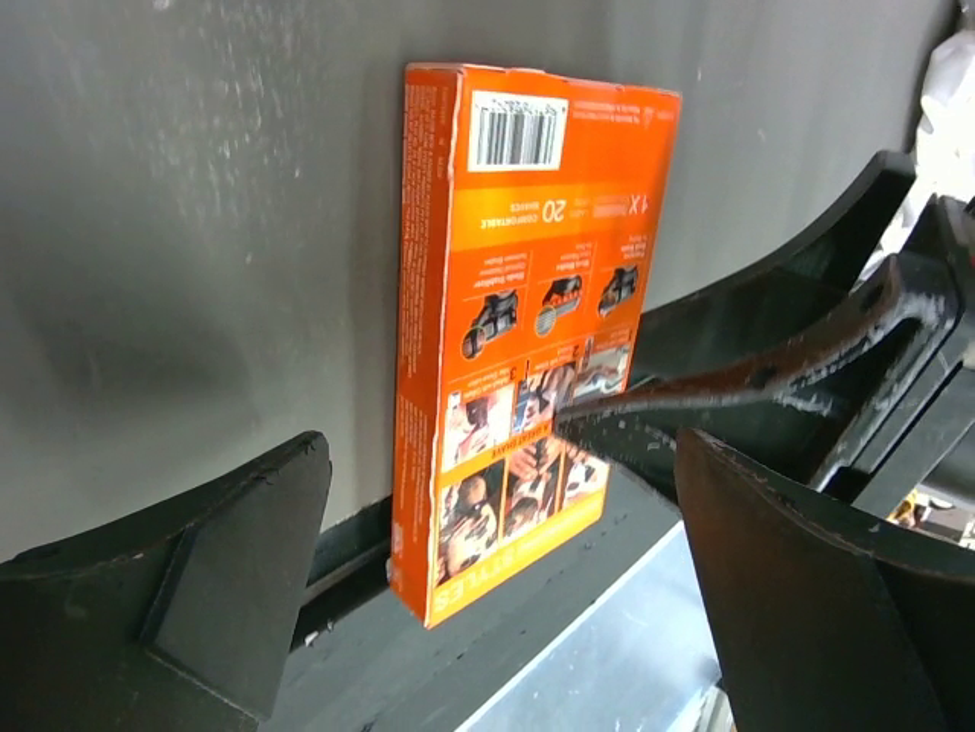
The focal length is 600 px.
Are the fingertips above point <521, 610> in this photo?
yep
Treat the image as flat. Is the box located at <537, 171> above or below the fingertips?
above
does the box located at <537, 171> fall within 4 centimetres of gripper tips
nope
